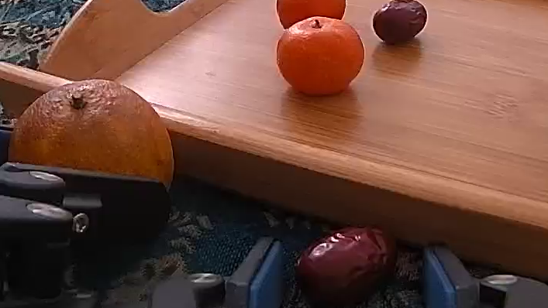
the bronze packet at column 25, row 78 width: No bronze packet in view.
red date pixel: column 348, row 263
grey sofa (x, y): No grey sofa in view.
